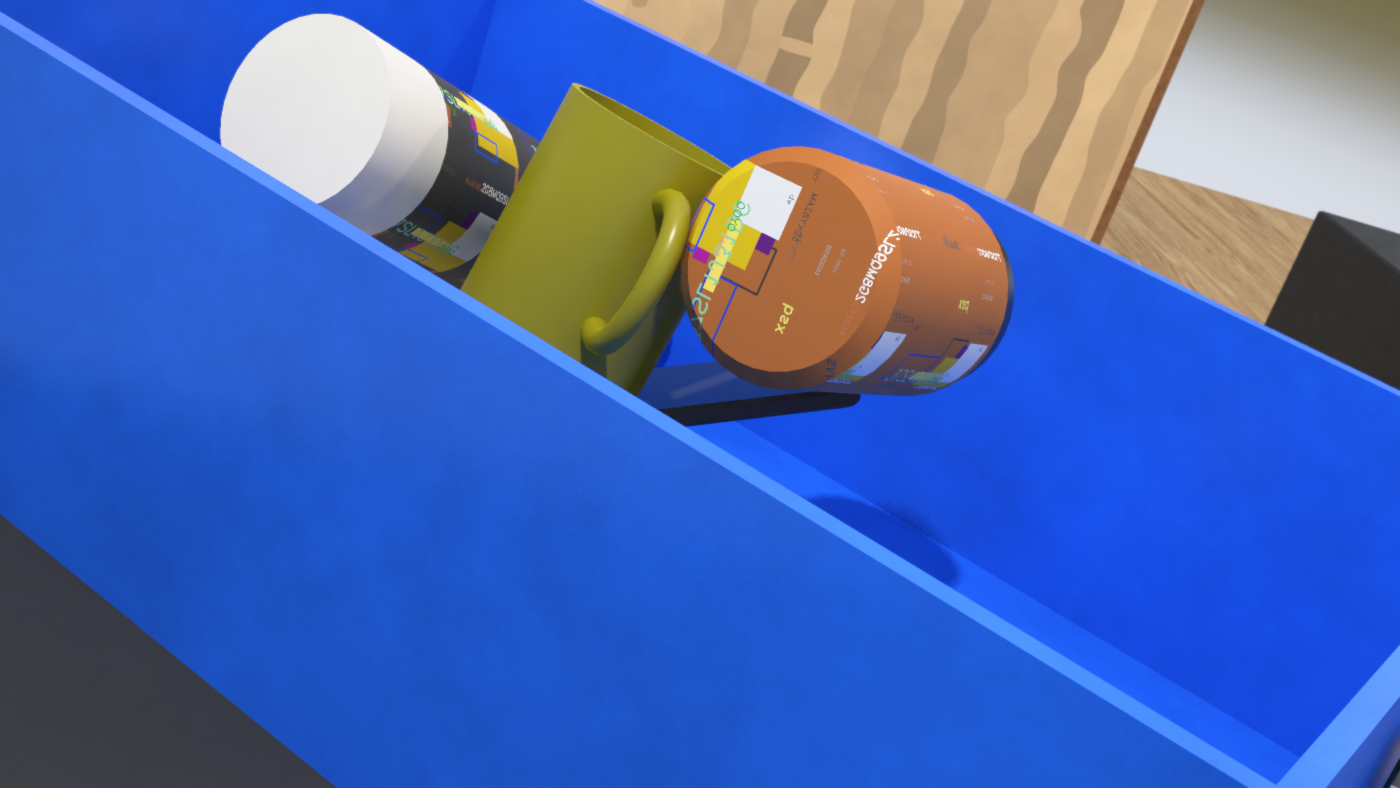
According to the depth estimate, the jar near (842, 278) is 602 millimetres from the camera.
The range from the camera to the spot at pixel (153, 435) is 596 millimetres.
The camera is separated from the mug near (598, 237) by 656 millimetres.
